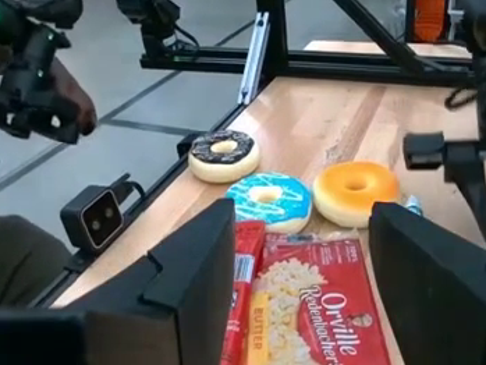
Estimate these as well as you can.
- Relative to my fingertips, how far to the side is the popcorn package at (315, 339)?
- right 3 centimetres
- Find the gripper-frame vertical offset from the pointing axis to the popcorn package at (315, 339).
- down 16 centimetres
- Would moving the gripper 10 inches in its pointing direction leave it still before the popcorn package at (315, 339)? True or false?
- false
